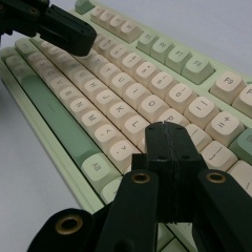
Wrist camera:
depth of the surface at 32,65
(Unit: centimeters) 22.8 centimeters
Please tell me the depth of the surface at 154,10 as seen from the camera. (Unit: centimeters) 30.0 centimeters
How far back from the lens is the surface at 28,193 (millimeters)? 175 millimeters
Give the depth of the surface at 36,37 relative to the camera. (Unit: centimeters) 25.9 centimeters
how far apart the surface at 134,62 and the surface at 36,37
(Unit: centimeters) 13.7 centimeters
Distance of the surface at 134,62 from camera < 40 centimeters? yep
